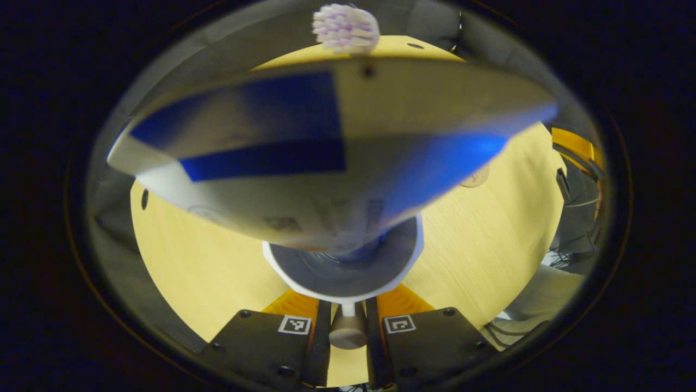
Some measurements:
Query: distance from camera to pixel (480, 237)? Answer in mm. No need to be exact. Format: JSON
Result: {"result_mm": 180}
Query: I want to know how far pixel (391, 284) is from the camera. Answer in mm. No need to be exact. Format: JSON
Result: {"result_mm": 84}
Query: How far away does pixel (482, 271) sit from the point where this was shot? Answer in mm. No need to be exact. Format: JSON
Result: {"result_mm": 168}
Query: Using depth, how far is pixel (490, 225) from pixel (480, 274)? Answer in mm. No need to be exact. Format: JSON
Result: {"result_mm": 81}
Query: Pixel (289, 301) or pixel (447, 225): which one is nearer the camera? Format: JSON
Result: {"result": "pixel (289, 301)"}
